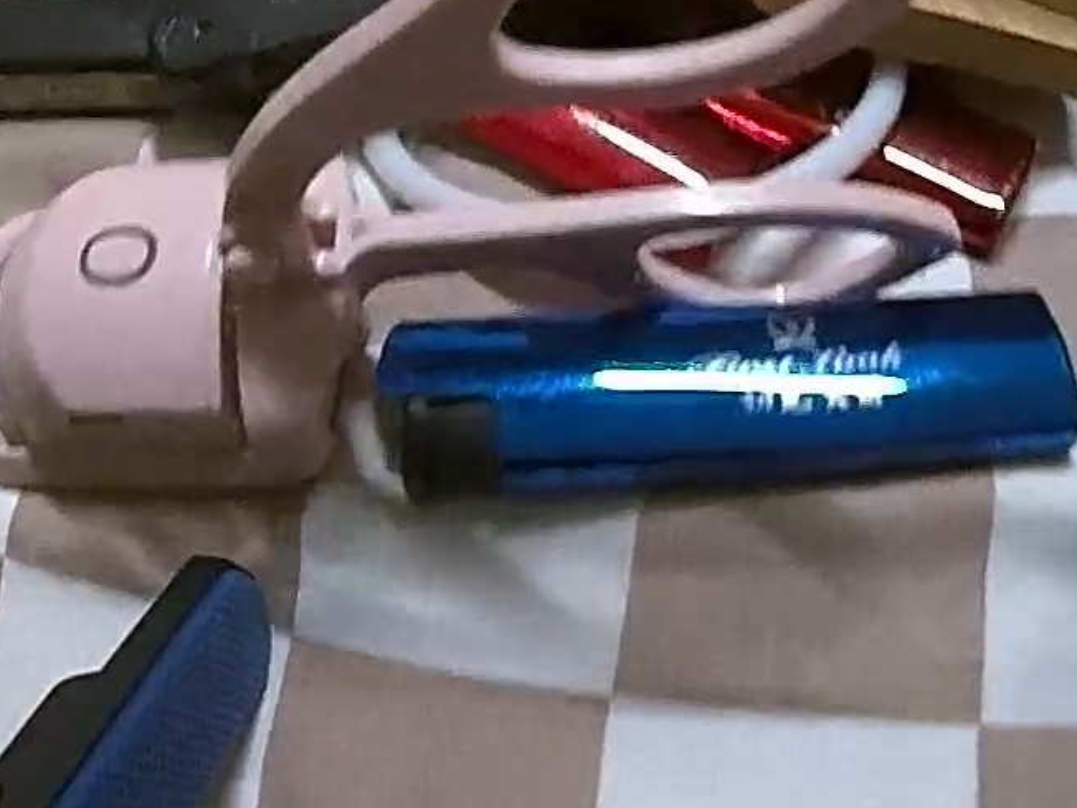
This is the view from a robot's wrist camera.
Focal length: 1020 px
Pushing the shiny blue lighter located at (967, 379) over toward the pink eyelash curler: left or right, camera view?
Left

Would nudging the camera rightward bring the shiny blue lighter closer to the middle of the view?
Yes

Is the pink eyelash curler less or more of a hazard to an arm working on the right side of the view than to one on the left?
Less

